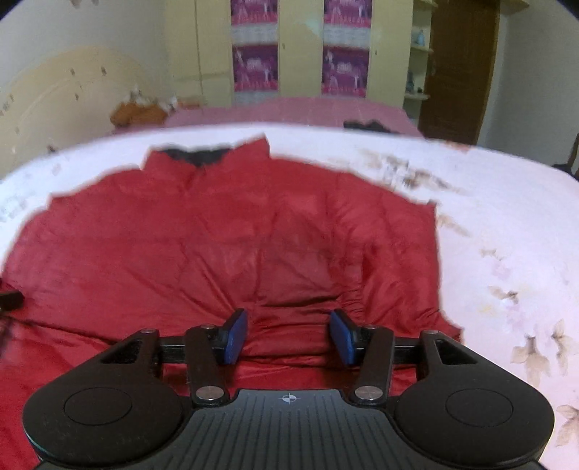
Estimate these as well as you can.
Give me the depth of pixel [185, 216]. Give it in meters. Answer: Approximately 0.257m.
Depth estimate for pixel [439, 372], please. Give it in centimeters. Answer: Depth: 6.1cm.
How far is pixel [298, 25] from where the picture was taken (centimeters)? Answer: I'd estimate 159.4cm.
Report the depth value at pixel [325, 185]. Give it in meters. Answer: Maybe 0.299m.
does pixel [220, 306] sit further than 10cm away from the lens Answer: Yes.
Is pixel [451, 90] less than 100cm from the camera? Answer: No.
